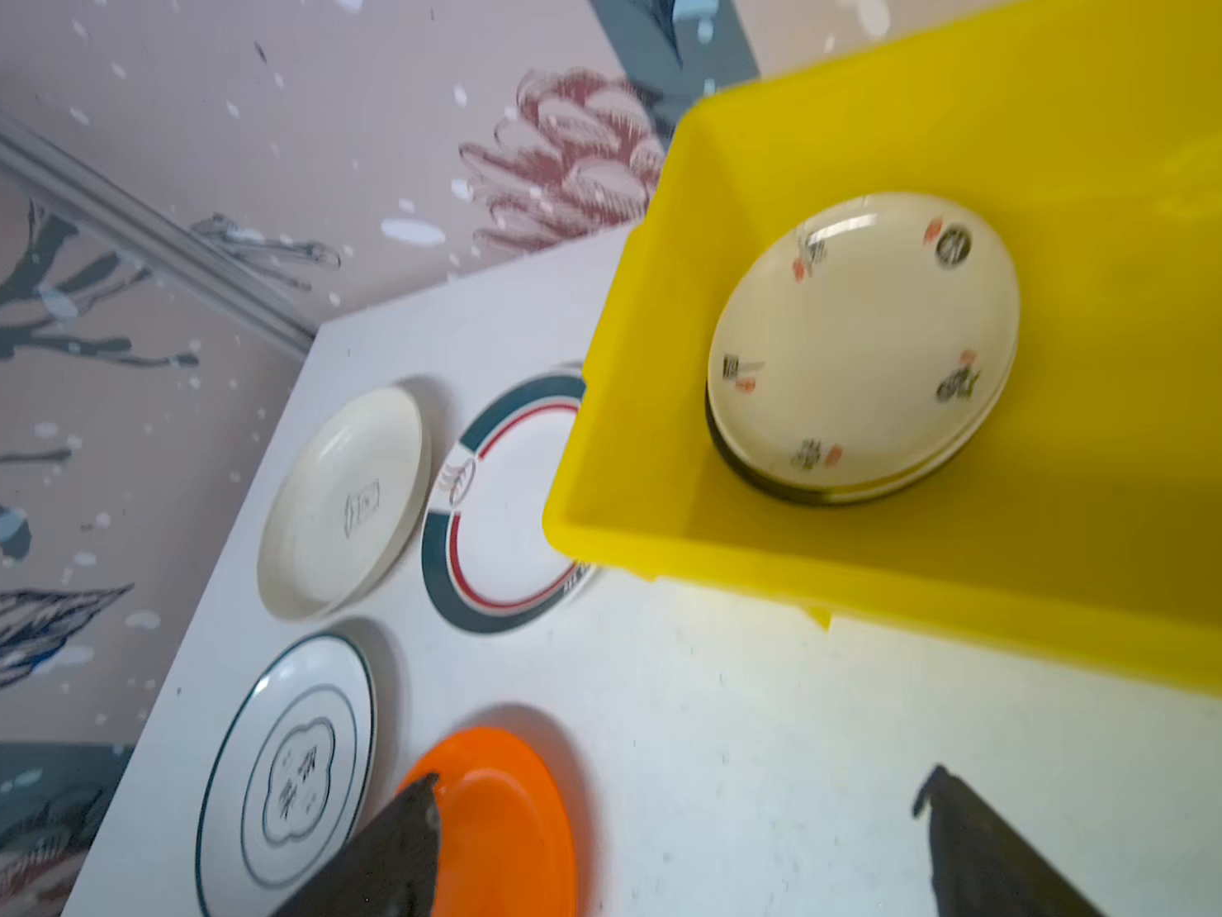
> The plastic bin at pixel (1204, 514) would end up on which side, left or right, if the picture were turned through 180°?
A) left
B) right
A)
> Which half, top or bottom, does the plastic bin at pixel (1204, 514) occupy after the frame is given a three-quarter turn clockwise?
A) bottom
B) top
B)
